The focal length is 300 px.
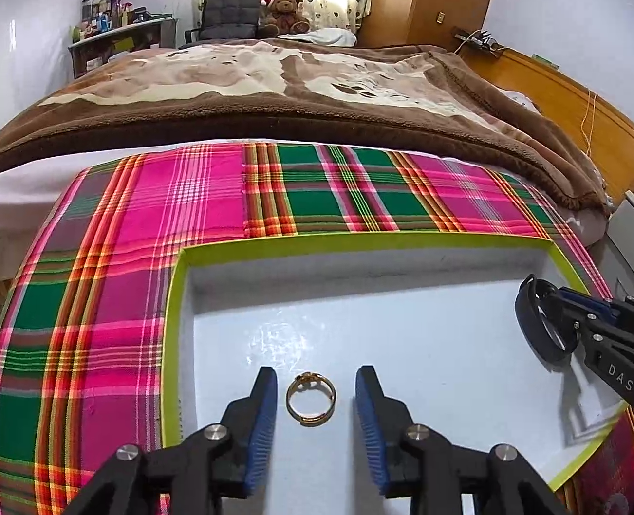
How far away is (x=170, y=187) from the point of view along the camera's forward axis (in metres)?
0.213

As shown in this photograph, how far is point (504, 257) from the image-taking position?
7.56 inches

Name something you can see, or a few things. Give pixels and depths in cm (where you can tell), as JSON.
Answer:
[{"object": "shallow tray", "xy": [241, 250], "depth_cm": 14.1}, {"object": "teddy bear", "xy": [286, 12]}, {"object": "brown blanket", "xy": [222, 104], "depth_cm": 36.9}, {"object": "black watch", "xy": [533, 322], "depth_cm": 15.5}, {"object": "gold ring", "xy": [310, 401]}]

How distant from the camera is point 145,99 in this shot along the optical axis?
0.484 m

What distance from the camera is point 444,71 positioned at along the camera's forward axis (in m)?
1.169

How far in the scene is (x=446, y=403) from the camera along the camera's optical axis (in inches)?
4.92

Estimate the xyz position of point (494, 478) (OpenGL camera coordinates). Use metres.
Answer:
(0.047, -0.055, -0.051)

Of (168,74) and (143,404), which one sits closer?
(143,404)

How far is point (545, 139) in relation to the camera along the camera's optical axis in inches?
26.83

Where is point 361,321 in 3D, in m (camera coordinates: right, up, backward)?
(0.023, -0.033, -0.152)

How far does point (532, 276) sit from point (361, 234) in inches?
5.42

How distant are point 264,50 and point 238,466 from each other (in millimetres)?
1382

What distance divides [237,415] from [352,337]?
3.01 inches

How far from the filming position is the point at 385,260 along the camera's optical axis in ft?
0.547

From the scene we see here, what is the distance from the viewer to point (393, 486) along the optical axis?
2.26 inches

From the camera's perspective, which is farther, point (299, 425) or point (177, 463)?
point (299, 425)

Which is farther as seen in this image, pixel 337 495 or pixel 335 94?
pixel 335 94

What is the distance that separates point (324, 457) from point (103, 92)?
76.5cm
